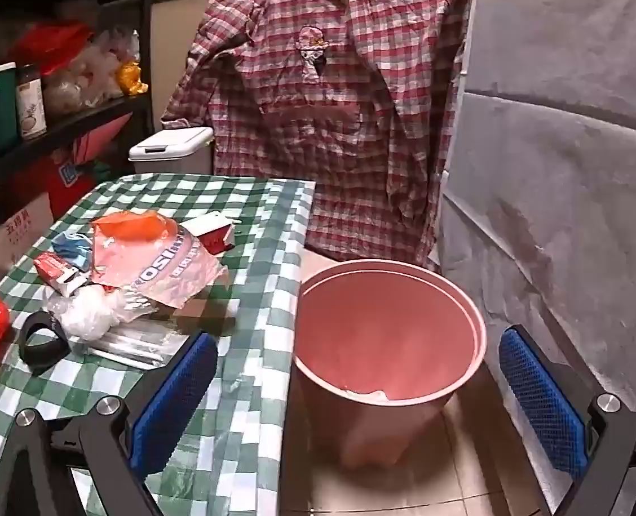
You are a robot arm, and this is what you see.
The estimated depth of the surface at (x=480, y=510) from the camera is 40 cm.
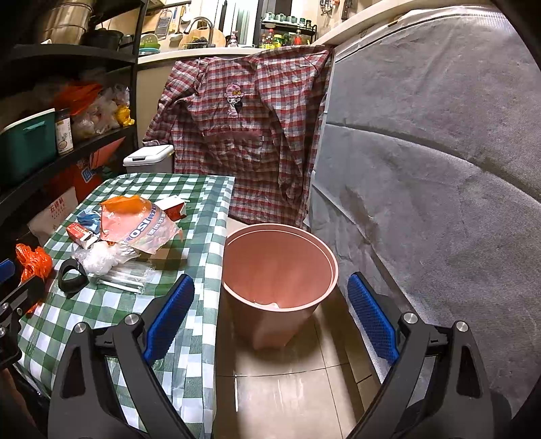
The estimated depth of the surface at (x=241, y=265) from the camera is 52 cm.
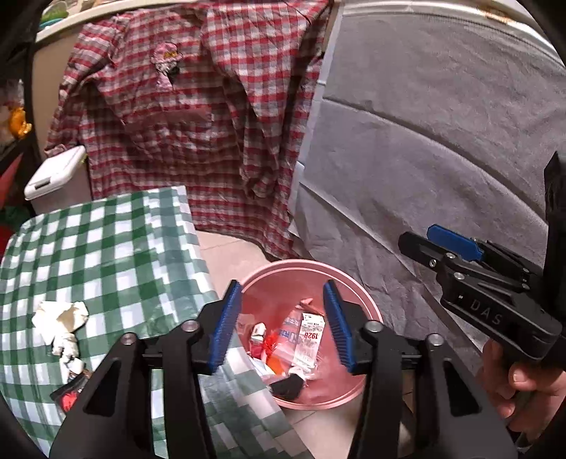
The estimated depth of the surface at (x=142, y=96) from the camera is 45 cm.
